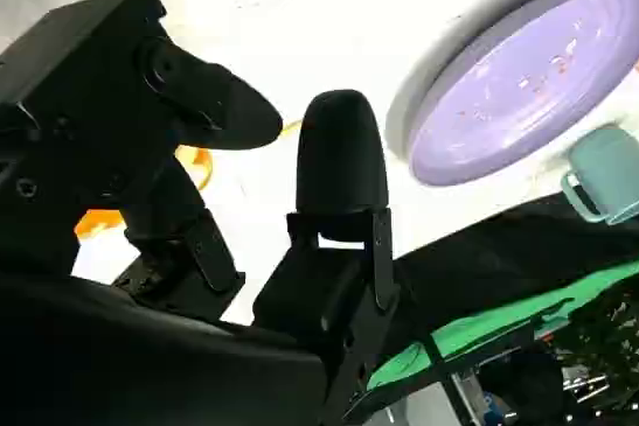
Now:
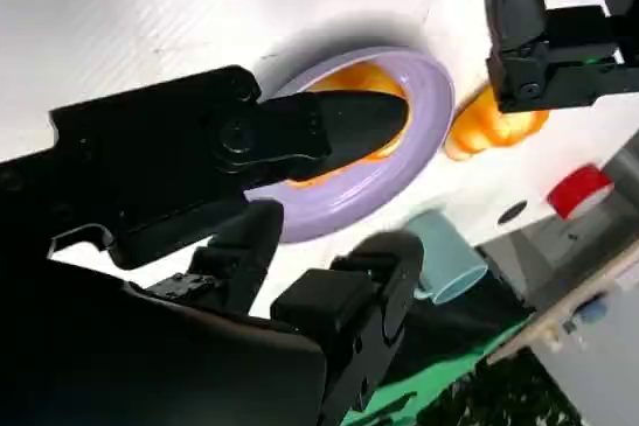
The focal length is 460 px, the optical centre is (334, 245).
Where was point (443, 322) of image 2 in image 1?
[607, 228]
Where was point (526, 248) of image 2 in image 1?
out of view
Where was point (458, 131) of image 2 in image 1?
out of view
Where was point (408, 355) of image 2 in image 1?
[566, 263]
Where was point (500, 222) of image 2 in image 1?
out of view
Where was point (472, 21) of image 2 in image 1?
out of view
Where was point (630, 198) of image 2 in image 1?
out of view
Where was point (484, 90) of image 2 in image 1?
out of view
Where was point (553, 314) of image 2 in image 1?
out of view
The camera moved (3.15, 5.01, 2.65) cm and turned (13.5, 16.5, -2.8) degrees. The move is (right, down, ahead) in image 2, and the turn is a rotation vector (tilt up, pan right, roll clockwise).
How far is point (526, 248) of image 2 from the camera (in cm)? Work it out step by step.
Same point in image 1: out of view, so can't triangulate
Depth ≈ 204.3 cm
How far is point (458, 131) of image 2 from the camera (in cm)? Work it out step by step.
Same point in image 1: out of view, so can't triangulate
Depth ≈ 41.0 cm
